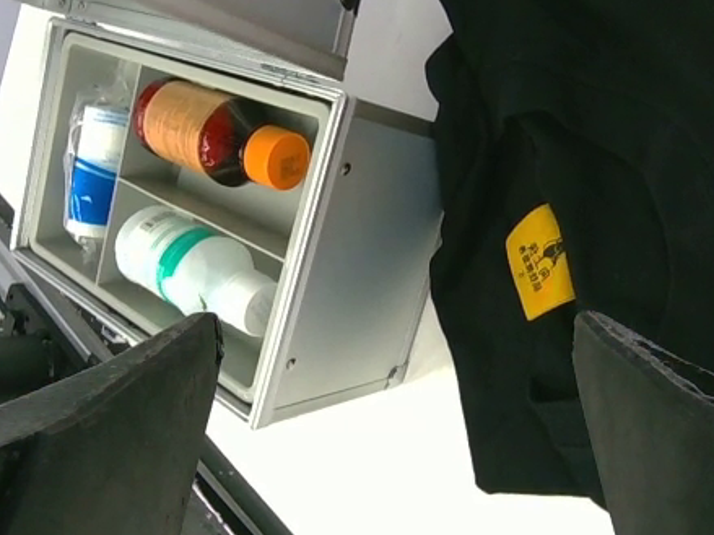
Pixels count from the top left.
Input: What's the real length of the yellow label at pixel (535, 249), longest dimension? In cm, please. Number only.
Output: 4.4
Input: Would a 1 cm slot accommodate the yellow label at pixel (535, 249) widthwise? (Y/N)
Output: N
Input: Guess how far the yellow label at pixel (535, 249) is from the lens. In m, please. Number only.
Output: 0.292
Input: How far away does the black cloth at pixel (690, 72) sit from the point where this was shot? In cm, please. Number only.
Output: 26.7
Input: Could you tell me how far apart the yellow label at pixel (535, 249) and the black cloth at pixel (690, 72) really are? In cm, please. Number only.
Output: 10.0
